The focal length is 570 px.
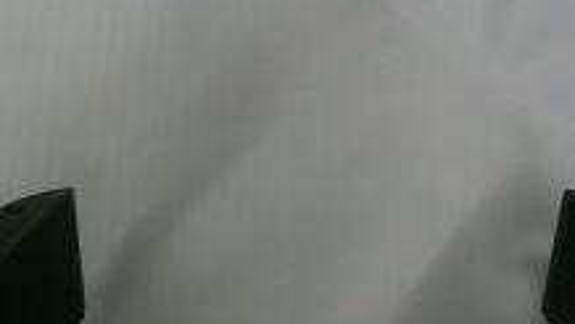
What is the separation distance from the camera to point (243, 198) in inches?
4.75

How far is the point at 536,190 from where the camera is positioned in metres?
0.126

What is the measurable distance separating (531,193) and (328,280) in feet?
0.159

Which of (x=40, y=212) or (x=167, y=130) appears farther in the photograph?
(x=167, y=130)

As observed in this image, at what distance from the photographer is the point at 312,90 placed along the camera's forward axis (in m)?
0.129

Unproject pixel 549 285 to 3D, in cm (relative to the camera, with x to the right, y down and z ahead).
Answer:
(5.3, 2.5, 11.6)

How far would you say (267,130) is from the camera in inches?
4.93

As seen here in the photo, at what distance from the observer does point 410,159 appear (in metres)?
0.126

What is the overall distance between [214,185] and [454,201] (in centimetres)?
5.1

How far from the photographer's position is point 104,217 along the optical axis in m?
0.118

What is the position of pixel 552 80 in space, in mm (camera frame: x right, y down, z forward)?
(60, -19, 134)

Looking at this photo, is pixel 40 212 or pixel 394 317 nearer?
pixel 40 212

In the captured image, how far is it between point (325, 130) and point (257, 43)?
0.025 meters

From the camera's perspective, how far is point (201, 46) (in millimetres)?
129

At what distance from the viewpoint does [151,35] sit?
129mm

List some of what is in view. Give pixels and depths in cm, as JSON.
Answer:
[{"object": "white T-shirt", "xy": [338, 101], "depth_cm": 12.8}]

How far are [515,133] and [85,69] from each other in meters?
0.096
